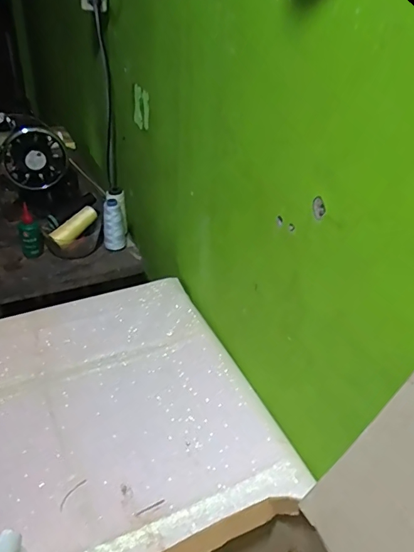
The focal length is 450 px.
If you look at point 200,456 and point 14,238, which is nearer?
point 200,456

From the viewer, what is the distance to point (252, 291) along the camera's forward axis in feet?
2.092

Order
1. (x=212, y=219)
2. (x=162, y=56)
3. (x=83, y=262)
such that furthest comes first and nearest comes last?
1. (x=83, y=262)
2. (x=162, y=56)
3. (x=212, y=219)

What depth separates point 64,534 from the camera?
0.523m

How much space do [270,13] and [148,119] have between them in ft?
1.526

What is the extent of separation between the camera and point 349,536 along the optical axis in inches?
15.97

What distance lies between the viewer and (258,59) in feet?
1.665

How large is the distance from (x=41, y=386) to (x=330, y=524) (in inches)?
17.93

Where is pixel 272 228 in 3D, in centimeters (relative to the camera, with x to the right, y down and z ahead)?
(8.0, -5.8, 55.4)

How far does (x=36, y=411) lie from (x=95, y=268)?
0.345 metres

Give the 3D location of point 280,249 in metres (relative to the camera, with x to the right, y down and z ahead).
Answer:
(0.088, -0.032, 0.548)

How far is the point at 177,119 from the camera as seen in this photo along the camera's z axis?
2.500 ft

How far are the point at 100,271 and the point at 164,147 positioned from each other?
0.282 metres

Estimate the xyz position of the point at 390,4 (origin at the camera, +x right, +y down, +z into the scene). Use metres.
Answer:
(0.138, -0.203, 0.334)

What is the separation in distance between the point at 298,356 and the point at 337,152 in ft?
0.846

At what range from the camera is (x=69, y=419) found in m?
0.646

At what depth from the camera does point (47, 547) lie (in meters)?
0.512

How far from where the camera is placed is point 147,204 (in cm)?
103.1

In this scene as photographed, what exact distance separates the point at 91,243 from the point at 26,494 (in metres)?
0.509

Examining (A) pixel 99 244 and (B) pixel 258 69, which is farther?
(A) pixel 99 244

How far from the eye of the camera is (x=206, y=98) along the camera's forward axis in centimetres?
64.7

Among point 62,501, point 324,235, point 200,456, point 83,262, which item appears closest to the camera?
point 324,235

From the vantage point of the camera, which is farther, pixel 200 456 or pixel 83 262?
pixel 83 262
